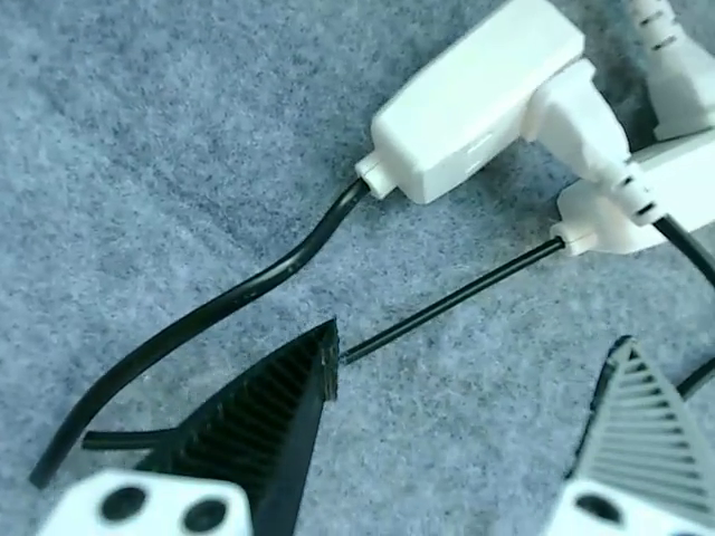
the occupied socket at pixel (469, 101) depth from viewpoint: 11.1 centimetres.
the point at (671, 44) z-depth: 13.0 centimetres.
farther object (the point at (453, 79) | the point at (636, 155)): The point at (636, 155).
